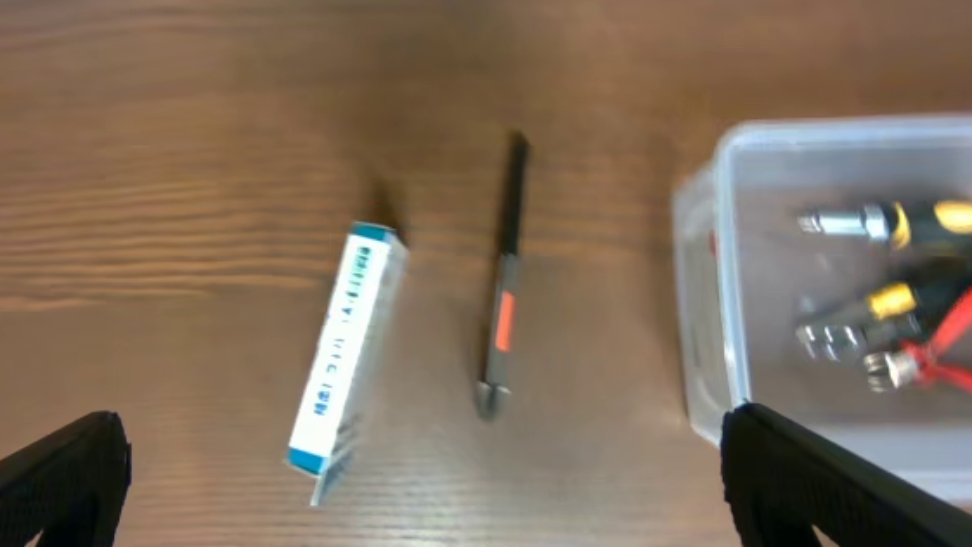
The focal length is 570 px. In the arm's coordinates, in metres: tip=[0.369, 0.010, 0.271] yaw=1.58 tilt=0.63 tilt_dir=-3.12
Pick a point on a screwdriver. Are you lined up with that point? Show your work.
Screwdriver: pixel (952, 224)
Going straight down, the gripper lands at: (443, 362)
Error right in the picture ≈ 0.322 m
Error up in the picture ≈ 0.090 m
Picture right, in the arm's axes = (cos(yaw), sin(yaw)) = (cos(1.58), sin(1.58)) = (-0.009, 1.000)
Picture up, in the arm's axes = (-sin(yaw), cos(yaw)) = (-1.000, -0.009)
Move = error right × picture right + error up × picture up = 0.322 × (-0.009, 1.000) + 0.090 × (-1.000, -0.009) = (-0.093, 0.321) m
Target = tip + move = (0.369, 0.010) + (-0.093, 0.321) = (0.276, 0.331) m
Distance to move = √((-0.093)² + 0.321²) = 0.334 m
Lined up (within 0.02 m)? 0.334 ≥ 0.02, so no
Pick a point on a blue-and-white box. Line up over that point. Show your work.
Blue-and-white box: pixel (375, 255)
Going straight down, the gripper lands at: (443, 362)
Error right in the picture ≈ -0.037 m
Error up in the picture ≈ 0.060 m
Picture right, in the arm's axes = (cos(yaw), sin(yaw)) = (cos(1.58), sin(1.58)) = (-0.009, 1.000)
Picture up, in the arm's axes = (-sin(yaw), cos(yaw)) = (-1.000, -0.009)
Move = error right × picture right + error up × picture up = -0.037 × (-0.009, 1.000) + 0.060 × (-1.000, -0.009) = (-0.060, -0.038) m
Target = tip + move = (0.369, 0.010) + (-0.060, -0.038) = (0.309, -0.028) m
Distance to move = √((-0.060)² + (-0.038)²) = 0.071 m
Lined up before moving (within 0.02 m)? 0.071 ≥ 0.02, so no
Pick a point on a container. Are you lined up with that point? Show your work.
Container: pixel (763, 272)
Going straight down, the gripper lands at: (443, 362)
Error right in the picture ≈ 0.217 m
Error up in the picture ≈ 0.061 m
Picture right, in the arm's axes = (cos(yaw), sin(yaw)) = (cos(1.58), sin(1.58)) = (-0.009, 1.000)
Picture up, in the arm's axes = (-sin(yaw), cos(yaw)) = (-1.000, -0.009)
Move = error right × picture right + error up × picture up = 0.217 × (-0.009, 1.000) + 0.061 × (-1.000, -0.009) = (-0.063, 0.216) m
Target = tip + move = (0.369, 0.010) + (-0.063, 0.216) = (0.306, 0.226) m
Distance to move = √((-0.063)² + 0.216²) = 0.225 m
Lined up (within 0.02 m)? 0.225 ≥ 0.02, so no
